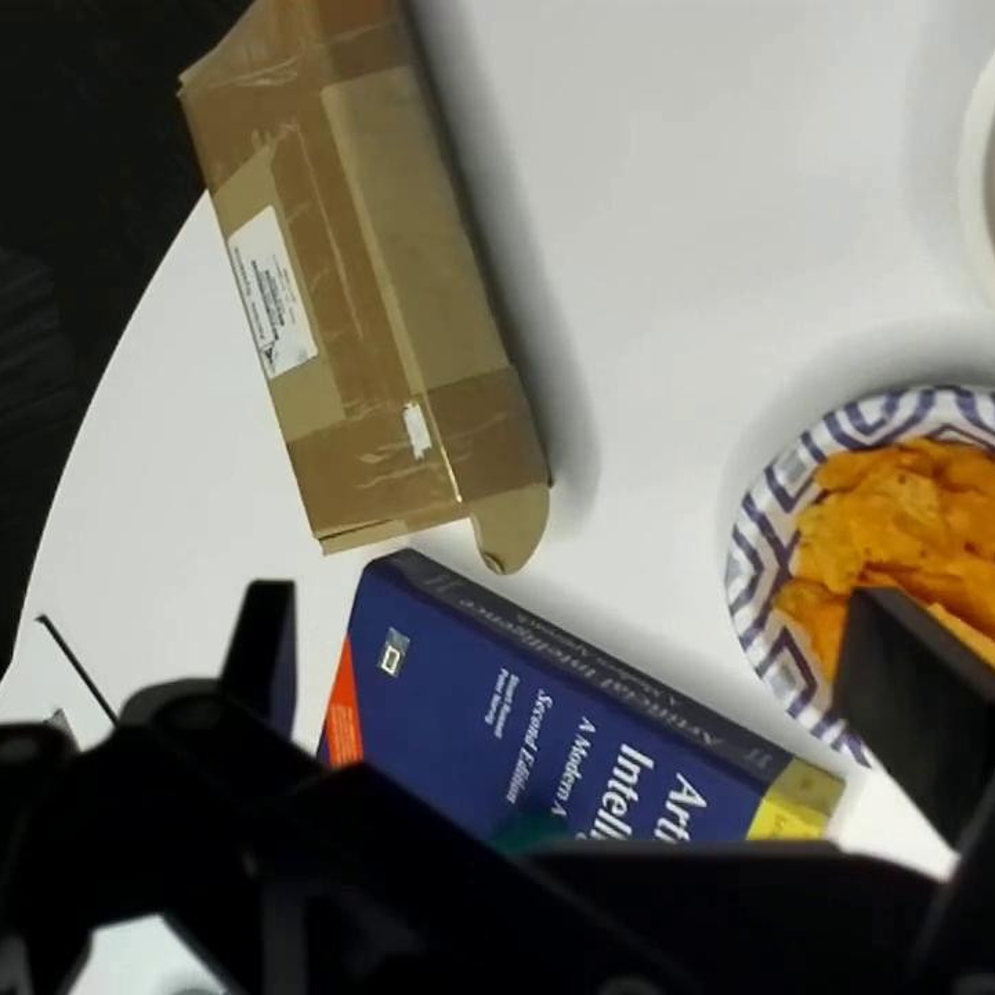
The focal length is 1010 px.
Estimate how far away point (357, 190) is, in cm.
44.3
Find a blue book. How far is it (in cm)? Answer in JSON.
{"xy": [545, 744], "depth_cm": 47.8}
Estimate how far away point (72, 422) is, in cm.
202.1
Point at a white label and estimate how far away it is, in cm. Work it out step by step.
Position in the image: (286, 347)
Edge pixels: (248, 221), (292, 367)
Span in the image = sqrt((292 - 248)^2 + (367 - 221)^2) = 152 px
Actual span: about 7.7 cm
Depth = focal length * actual span / span in the image = 1010 * 7.7 / 152 = 51.2 cm
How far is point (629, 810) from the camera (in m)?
0.456
